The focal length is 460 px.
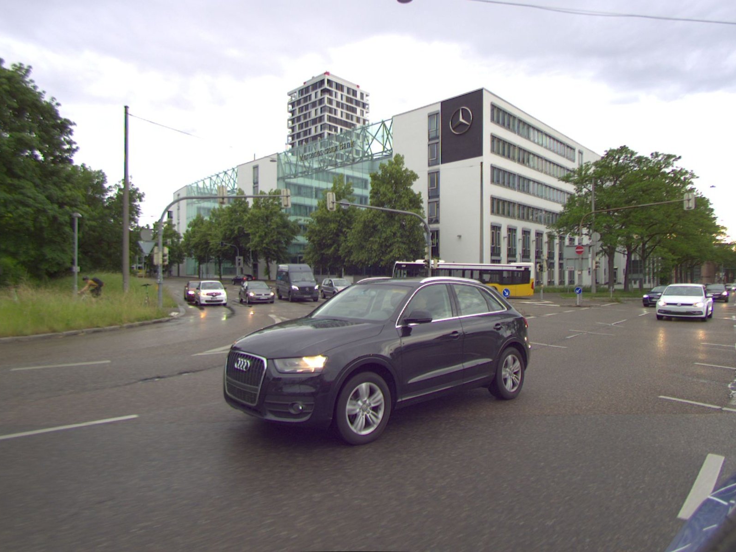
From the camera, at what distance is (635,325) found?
50.5 ft

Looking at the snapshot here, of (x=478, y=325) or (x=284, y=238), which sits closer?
(x=478, y=325)

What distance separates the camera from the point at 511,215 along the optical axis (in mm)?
58209

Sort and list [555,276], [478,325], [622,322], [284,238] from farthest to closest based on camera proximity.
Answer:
[284,238] → [555,276] → [622,322] → [478,325]

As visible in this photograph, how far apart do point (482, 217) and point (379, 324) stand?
4874cm

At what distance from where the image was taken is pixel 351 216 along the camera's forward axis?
55.5 m

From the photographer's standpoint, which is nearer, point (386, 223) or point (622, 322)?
point (622, 322)

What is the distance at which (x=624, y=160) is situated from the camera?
47786mm

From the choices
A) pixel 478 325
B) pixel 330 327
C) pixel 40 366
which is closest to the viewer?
pixel 330 327

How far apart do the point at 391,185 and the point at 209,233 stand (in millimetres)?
39995

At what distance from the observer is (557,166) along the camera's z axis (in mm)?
66053

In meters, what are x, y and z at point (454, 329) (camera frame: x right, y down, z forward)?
(0.98, 0.58, 5.21)

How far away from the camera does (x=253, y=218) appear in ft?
223

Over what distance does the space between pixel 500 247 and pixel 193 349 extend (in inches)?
1906

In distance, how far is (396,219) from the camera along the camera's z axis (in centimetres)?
4878

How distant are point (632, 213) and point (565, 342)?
4258 centimetres

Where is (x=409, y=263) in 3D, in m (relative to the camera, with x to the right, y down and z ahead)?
(3.62, -1.04, 40.02)

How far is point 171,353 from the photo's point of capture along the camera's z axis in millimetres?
9804

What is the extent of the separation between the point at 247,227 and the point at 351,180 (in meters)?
18.6

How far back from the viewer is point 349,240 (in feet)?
164

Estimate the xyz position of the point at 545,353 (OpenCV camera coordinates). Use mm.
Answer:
(3812, 1594, 9921)

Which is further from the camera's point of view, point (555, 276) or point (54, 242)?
point (555, 276)

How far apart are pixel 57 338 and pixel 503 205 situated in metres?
49.5
